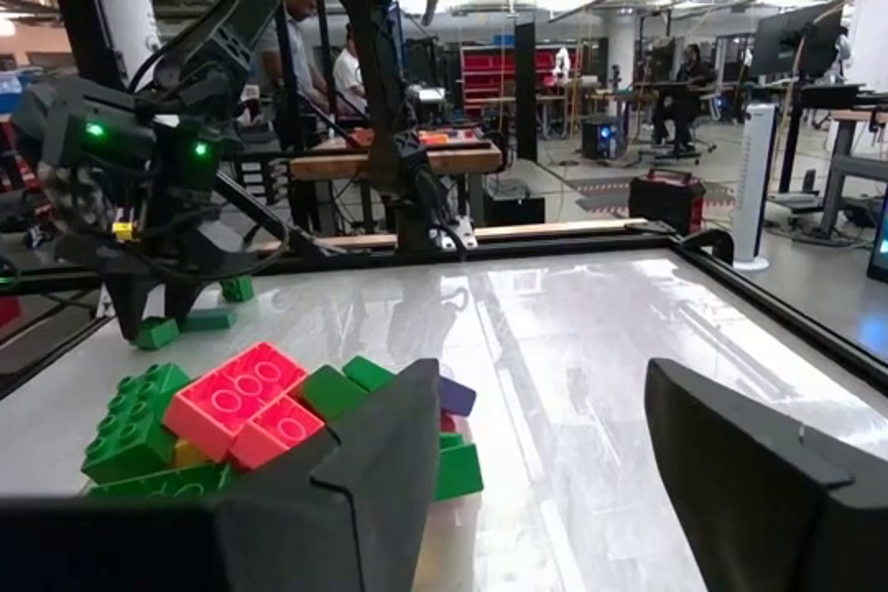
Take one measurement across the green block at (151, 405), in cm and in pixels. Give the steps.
Physical span ≈ 6.6 cm
Endpoints: (115, 481), (172, 364)
Span in the image = √((172 - 115)² + (481 - 364)²) = 130 px
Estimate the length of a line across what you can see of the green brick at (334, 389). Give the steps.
Physical span ≈ 2.1 cm
Endpoints: (315, 409), (346, 378)
Span in the image = √((346 - 315)² + (409 - 378)²) = 44 px
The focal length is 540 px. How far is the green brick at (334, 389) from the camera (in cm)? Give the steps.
Distance from the camera = focal length · physical span / span in the image = 540 · 2.1 / 44 = 25.8 cm
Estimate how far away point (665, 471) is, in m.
0.097
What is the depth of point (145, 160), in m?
0.468
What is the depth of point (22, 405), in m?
0.453
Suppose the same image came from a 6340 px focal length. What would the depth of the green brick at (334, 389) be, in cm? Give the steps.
Distance from the camera = focal length · physical span / span in the image = 6340 · 2.1 / 44 = 302.6 cm
